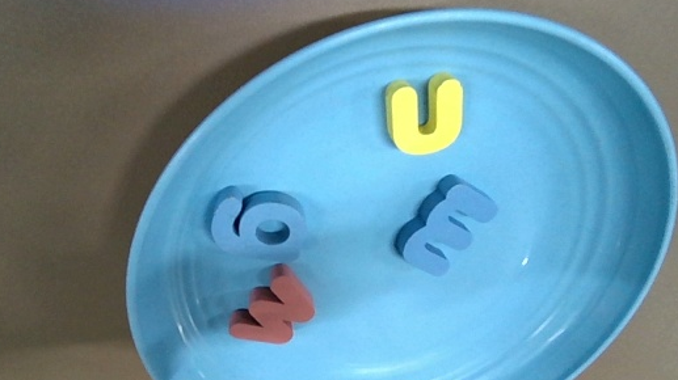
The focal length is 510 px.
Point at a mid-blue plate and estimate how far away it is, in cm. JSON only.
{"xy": [544, 328], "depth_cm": 22.0}
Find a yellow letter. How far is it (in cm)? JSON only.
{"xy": [421, 142], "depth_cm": 16.3}
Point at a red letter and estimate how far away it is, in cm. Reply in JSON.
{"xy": [276, 312], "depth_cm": 19.3}
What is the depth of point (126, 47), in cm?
14.5
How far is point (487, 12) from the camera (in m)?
0.129
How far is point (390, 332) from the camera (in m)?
0.216
